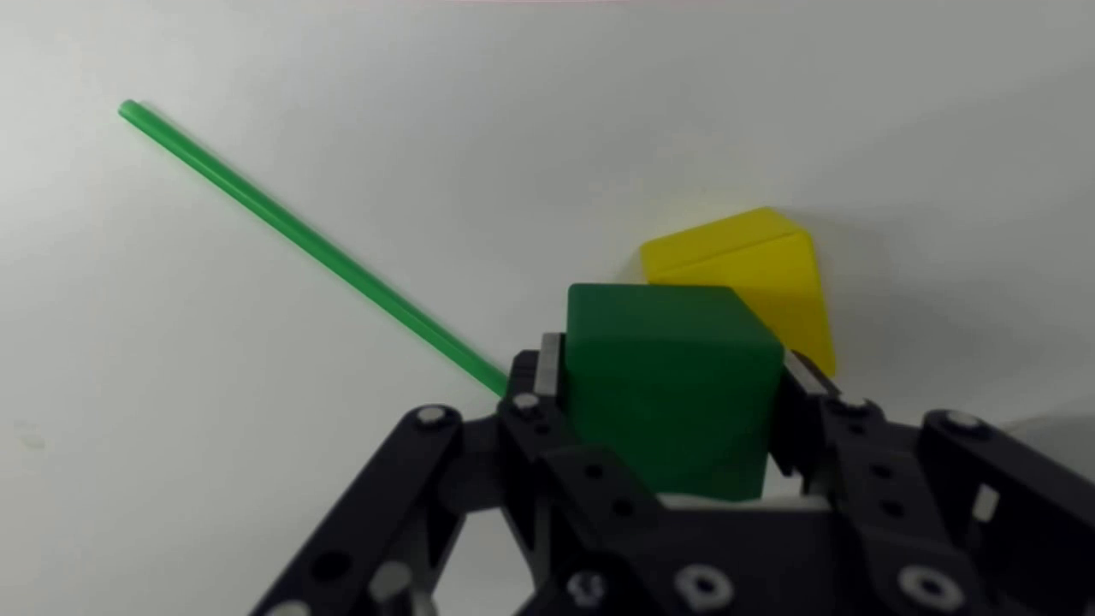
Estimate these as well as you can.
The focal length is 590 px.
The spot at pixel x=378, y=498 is 14.6cm above the work surface.
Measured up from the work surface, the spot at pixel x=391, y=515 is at 15.0cm.
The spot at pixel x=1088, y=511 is 13.5cm above the work surface.
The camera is 22.3cm above the work surface.
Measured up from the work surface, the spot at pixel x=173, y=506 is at 0.0cm.
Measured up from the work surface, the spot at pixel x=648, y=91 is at 0.0cm.
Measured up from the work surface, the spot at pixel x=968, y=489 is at 12.1cm.
